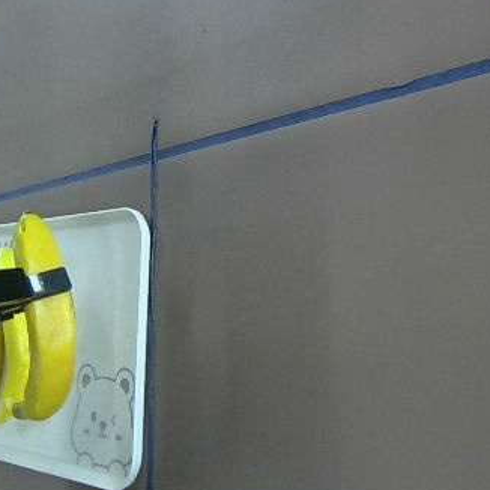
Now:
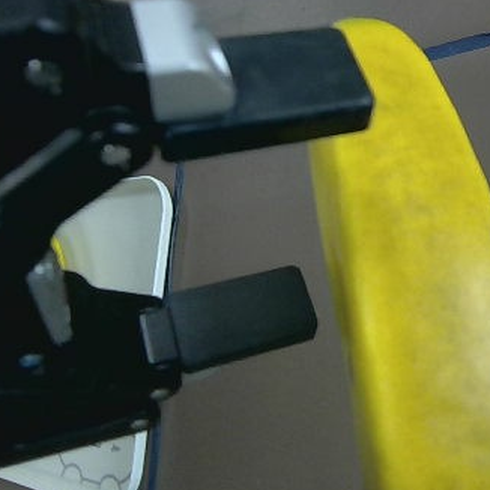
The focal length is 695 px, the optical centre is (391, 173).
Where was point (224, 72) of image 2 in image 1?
moved
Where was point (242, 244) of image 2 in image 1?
[209, 264]
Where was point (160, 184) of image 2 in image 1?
[136, 212]
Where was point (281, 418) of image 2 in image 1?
[248, 407]
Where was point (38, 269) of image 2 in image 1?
moved
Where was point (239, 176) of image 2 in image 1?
[202, 206]
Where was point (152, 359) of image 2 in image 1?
moved
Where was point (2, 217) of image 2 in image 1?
moved
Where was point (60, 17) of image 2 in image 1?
moved
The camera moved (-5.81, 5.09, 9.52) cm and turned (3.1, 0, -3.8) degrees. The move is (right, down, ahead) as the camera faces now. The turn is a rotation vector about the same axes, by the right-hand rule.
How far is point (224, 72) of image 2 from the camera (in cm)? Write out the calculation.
Same point in image 1: it moved, so can't triangulate
Estimated depth: about 12.2 cm
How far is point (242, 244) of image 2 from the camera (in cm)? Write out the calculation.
Same point in image 1: (209, 264)
Lens distortion: small
With the camera's turn undone = (209, 264) rotated by (-3.1, 0, 3.8) degrees = (201, 290)
Disparity in y = 290 - 244 = 46 px
Pixels from centre = 290 - 173 = 117 px
Depth = (focal length * move down - pixels from centre * move ahead) / disparity = (695 * 5.09 - 117 * 9.52) / 46 = (3537.55 - 1113.84) / 46 = 2423.71 / 46 = 52.7 cm
